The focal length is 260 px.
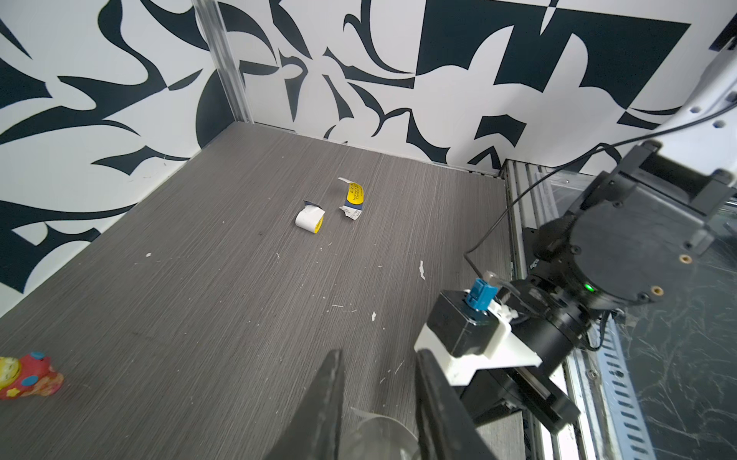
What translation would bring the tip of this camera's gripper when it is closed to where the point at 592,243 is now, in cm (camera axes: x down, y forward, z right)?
(-3.8, 5.4, 12.5)

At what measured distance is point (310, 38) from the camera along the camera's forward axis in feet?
1.856

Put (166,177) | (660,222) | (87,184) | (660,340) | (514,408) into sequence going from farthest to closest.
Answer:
(166,177), (87,184), (660,340), (514,408), (660,222)

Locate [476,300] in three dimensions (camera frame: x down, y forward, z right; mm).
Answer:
(46, 157, 62)

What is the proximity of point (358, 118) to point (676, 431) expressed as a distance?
731 millimetres

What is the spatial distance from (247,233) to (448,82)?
0.500m

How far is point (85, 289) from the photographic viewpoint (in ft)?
1.268

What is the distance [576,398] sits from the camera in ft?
1.092

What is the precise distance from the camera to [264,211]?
1.657ft

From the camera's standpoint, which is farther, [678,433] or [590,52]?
[590,52]

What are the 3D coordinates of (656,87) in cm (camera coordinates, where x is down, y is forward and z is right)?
(-22.9, 47.2, 51.7)

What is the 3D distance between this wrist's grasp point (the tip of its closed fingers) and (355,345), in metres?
0.287

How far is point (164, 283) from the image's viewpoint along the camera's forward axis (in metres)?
0.399

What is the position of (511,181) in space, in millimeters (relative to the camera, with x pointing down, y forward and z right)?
(-86, 598, 314)

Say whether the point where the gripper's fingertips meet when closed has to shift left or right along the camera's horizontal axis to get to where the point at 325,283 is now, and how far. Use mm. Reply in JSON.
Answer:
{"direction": "left", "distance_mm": 80}

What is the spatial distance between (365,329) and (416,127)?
47.1 cm

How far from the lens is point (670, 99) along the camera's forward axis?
0.479 m

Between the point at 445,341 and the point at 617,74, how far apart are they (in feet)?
1.989

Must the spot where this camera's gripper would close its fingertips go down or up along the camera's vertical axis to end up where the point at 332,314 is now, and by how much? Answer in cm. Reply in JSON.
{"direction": "down", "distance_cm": 8.1}

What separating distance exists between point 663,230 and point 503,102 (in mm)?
497

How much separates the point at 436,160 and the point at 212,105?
0.589 meters

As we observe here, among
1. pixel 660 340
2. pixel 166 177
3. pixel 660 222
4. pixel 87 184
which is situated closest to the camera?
pixel 660 222

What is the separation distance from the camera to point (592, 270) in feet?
0.476

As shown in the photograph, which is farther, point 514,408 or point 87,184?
point 87,184

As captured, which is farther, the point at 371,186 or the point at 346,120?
the point at 346,120

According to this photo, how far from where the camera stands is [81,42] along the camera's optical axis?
397mm

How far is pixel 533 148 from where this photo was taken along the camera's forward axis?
0.609 m
